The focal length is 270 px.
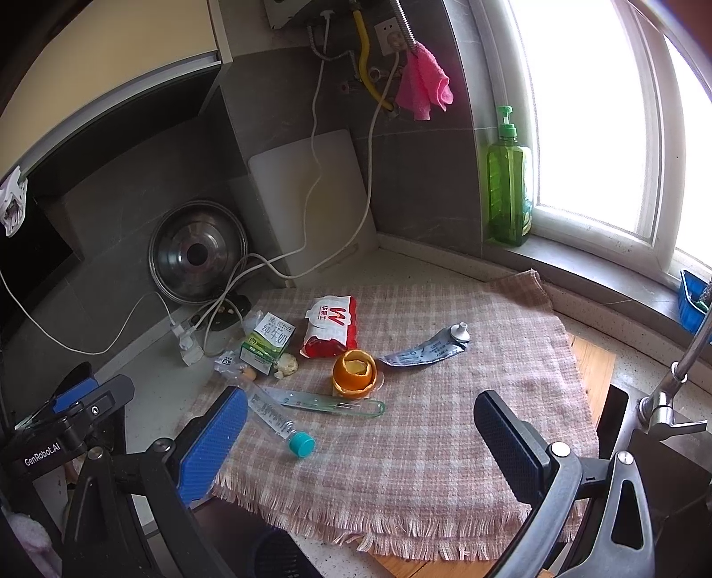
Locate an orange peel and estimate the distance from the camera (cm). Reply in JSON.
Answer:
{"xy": [354, 367], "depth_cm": 40.0}

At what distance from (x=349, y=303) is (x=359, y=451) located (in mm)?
287

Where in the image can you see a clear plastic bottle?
(275,419)

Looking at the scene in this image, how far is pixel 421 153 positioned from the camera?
19.91 inches

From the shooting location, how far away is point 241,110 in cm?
43.4

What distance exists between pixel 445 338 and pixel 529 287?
8.00 inches

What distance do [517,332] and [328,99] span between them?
26.18 inches

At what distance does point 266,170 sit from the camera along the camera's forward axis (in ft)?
1.700

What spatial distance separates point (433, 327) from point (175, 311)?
729 millimetres

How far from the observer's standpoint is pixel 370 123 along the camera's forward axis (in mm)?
543

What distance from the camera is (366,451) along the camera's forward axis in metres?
0.314

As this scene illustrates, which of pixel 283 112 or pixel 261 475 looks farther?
pixel 283 112

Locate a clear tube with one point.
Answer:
(337, 403)

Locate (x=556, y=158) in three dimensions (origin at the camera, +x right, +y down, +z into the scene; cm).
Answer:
(41.0, -31.1, 39.4)

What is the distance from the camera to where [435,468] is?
0.272 m

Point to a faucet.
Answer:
[676, 368]

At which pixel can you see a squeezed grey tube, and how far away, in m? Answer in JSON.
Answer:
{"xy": [426, 348], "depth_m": 0.440}

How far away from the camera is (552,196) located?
45.3 centimetres

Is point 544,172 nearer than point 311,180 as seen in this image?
Yes

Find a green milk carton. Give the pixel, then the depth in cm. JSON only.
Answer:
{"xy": [267, 342], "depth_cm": 46.4}

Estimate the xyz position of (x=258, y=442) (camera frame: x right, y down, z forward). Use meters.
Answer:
(-0.153, 0.204, 0.364)

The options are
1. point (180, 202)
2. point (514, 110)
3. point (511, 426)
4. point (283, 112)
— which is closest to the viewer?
point (511, 426)

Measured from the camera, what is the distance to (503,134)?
1.269 feet
